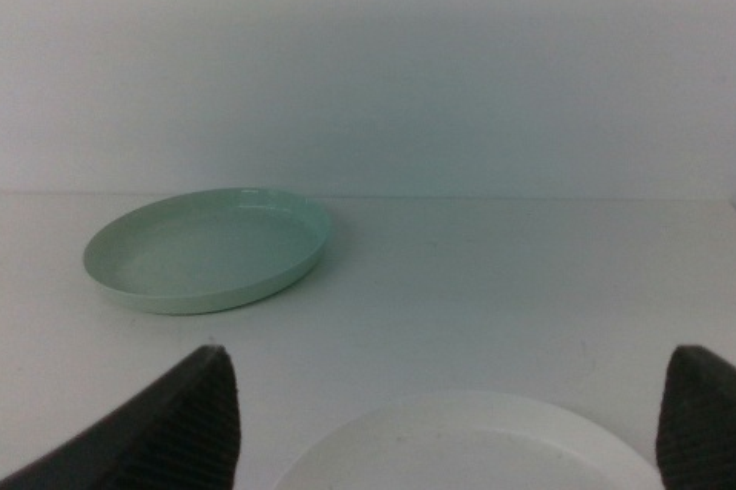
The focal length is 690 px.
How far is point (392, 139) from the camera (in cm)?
63.7
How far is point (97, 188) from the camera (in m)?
0.681
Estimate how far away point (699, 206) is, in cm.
63.3
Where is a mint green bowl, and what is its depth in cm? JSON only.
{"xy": [209, 249], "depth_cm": 57.2}
